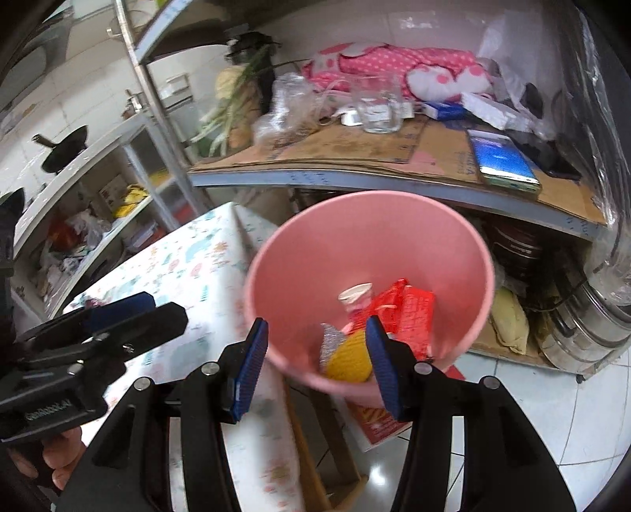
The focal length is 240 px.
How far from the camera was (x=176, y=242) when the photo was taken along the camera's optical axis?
346 millimetres

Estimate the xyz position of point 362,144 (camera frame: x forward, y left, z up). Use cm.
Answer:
(31.6, -6.6, 16.5)

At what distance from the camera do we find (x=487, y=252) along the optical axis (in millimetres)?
171

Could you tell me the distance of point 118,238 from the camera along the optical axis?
42.50 inches

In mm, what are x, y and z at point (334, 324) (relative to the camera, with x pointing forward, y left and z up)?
(360, -28, -98)

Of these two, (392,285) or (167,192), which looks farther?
(167,192)

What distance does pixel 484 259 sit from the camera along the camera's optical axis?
16.9 centimetres

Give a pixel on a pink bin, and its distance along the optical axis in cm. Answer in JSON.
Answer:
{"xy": [355, 236], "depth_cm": 30.5}

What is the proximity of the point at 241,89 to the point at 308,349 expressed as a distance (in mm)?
514

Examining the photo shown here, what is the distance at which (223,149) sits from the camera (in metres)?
0.468

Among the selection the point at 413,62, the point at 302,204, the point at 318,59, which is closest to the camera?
the point at 413,62

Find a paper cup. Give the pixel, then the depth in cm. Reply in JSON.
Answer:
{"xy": [357, 295], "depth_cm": 35.6}

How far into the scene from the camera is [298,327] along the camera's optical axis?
279mm

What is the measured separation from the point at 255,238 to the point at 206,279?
0.453 feet

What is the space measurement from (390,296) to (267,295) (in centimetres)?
18.0

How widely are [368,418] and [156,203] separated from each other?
1088 millimetres

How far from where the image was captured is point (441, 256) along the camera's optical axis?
0.252m

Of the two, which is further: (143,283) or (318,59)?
(318,59)

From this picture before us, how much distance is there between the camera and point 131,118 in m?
0.640

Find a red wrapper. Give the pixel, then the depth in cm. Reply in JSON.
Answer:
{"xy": [410, 307], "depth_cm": 28.7}
